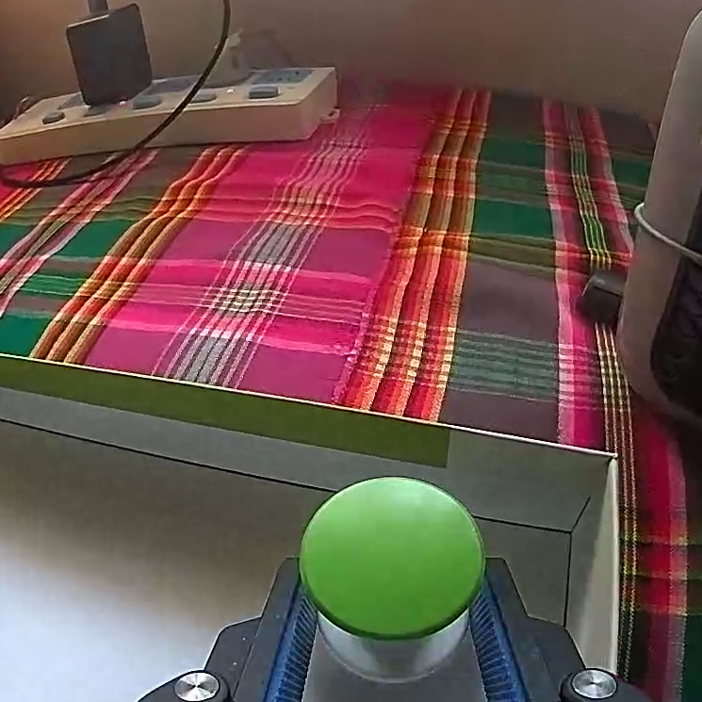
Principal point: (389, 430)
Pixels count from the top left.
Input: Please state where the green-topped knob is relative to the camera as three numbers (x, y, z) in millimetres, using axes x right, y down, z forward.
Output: [1, 22, 105]
